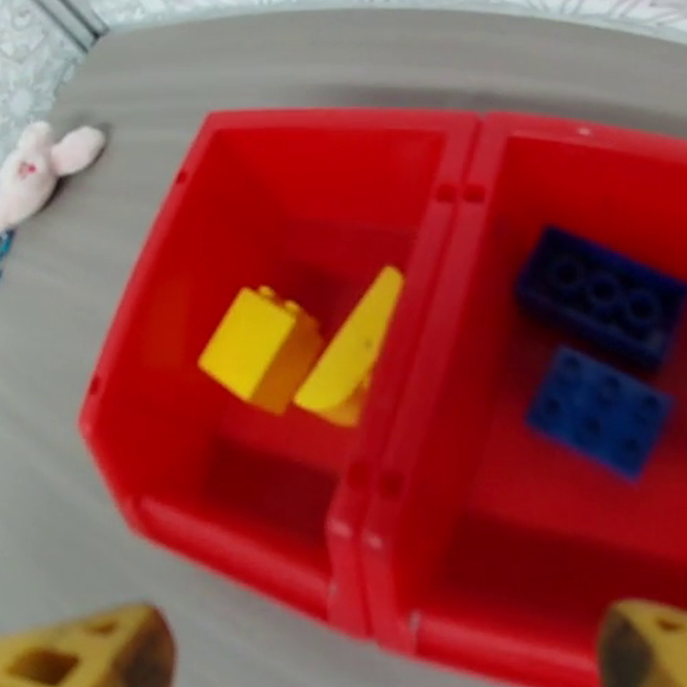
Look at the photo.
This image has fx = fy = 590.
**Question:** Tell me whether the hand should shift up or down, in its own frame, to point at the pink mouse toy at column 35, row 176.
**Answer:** up

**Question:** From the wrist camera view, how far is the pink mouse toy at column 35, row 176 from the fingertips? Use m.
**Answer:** 0.401 m

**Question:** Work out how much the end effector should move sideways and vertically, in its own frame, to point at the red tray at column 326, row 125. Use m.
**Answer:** left: 0.027 m, up: 0.067 m

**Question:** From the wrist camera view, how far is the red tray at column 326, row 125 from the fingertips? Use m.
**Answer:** 0.175 m

